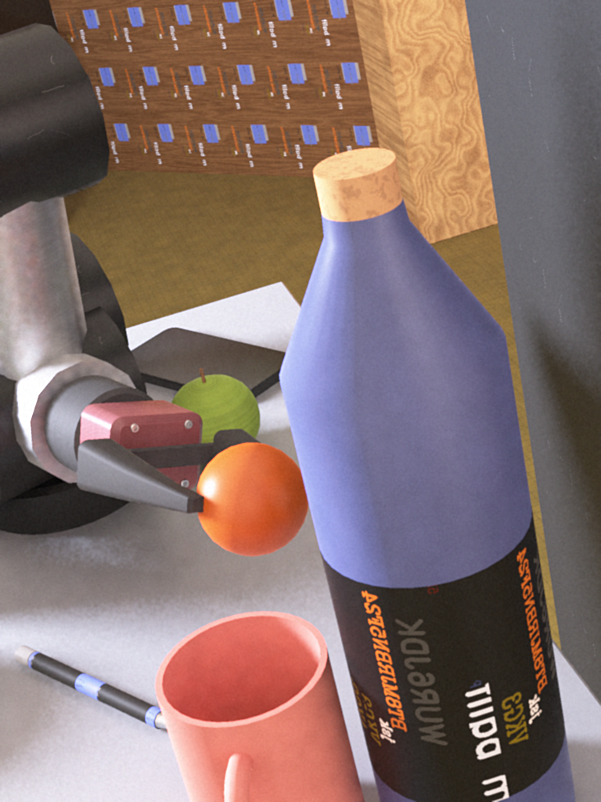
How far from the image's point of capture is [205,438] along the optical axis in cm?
94.6

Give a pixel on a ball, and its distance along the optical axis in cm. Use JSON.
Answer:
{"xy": [253, 499], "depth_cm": 69.4}

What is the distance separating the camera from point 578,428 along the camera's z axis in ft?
4.056

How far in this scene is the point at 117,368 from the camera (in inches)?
35.36

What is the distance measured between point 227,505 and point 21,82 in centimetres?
27.4

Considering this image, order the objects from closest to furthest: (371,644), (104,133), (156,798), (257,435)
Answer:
(371,644) → (156,798) → (104,133) → (257,435)

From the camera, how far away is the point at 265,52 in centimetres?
402.3

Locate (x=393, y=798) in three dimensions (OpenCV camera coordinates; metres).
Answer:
(0.040, 0.172, 0.623)

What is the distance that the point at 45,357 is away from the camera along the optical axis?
2.857ft

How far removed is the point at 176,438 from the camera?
0.803 metres

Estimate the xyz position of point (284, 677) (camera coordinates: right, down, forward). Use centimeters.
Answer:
(-0.7, 12.7, 66.2)

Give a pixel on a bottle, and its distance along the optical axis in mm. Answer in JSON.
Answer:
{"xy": [422, 507], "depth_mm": 531}

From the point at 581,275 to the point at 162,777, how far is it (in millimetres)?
574

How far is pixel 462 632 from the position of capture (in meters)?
0.559

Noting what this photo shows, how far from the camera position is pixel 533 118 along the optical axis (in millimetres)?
1118

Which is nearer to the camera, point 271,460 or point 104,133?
point 271,460

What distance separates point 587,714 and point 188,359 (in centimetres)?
51.3

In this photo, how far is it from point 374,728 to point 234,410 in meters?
0.374

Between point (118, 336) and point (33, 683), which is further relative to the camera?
point (118, 336)
